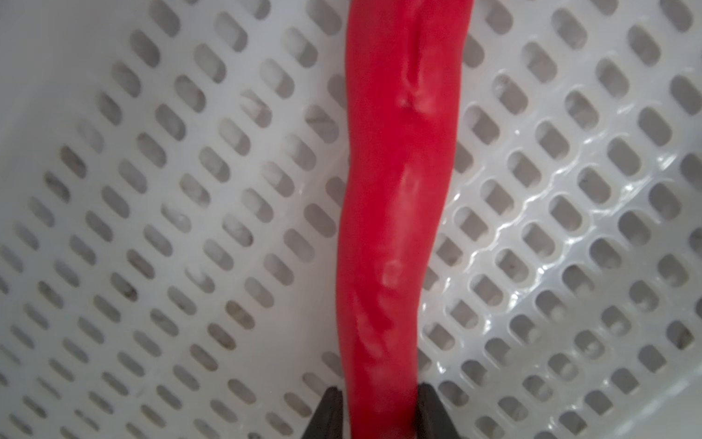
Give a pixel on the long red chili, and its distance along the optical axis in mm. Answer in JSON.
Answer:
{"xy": [396, 176], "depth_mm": 64}

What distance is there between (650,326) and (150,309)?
15.0cm

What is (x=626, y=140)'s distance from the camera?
3.01 inches

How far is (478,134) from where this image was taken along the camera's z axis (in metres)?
0.082

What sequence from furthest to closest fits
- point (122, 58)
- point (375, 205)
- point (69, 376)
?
1. point (69, 376)
2. point (122, 58)
3. point (375, 205)

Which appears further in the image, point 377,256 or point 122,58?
point 122,58

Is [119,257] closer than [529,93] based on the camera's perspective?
No

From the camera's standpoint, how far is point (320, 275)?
9.2 cm

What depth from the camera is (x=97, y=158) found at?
96mm

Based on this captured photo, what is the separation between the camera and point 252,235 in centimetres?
9.2

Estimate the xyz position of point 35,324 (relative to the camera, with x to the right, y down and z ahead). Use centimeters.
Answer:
(-10.1, 3.2, 10.9)

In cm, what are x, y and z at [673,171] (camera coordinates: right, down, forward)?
(8.5, -1.2, 7.6)

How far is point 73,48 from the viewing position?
9.1cm

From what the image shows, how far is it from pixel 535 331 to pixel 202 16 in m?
0.122

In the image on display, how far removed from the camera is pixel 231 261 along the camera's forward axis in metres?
0.095

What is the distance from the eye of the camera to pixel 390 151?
0.064 m

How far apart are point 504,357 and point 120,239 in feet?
0.395

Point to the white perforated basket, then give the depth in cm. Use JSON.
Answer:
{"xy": [613, 224], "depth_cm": 8.0}

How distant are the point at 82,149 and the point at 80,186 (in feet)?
0.033
